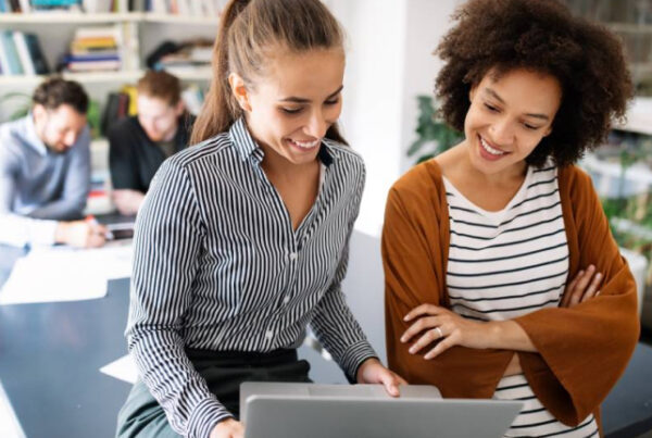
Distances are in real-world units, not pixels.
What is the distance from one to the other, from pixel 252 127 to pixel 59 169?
2.32 m

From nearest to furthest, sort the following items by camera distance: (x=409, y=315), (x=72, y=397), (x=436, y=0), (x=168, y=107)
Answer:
(x=409, y=315) < (x=72, y=397) < (x=168, y=107) < (x=436, y=0)

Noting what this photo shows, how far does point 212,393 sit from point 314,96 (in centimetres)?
56

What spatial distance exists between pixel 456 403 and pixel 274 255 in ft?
1.39

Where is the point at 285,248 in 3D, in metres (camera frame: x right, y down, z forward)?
(-0.08, 0.05, 1.31)

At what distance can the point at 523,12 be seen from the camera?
150cm

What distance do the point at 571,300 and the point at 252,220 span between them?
745 mm

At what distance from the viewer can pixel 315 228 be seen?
53.8 inches

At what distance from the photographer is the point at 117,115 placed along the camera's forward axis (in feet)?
14.9

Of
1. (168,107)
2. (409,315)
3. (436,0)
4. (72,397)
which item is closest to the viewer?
(409,315)

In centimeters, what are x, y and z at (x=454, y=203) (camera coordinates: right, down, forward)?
(27, -3, 151)

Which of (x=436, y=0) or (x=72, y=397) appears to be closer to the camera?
(x=72, y=397)

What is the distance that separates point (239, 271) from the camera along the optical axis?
1.27 meters

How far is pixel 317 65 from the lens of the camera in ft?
3.82

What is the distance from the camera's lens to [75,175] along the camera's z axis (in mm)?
3340

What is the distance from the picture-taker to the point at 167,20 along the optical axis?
14.7 feet

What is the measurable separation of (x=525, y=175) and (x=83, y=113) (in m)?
2.20

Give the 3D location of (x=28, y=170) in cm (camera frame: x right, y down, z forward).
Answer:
(-133, -22, 319)

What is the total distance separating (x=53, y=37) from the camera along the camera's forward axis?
445 cm

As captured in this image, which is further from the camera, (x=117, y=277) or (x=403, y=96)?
(x=403, y=96)

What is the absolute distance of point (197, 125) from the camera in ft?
4.57

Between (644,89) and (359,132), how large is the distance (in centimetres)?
195

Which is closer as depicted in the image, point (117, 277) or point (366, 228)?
point (117, 277)
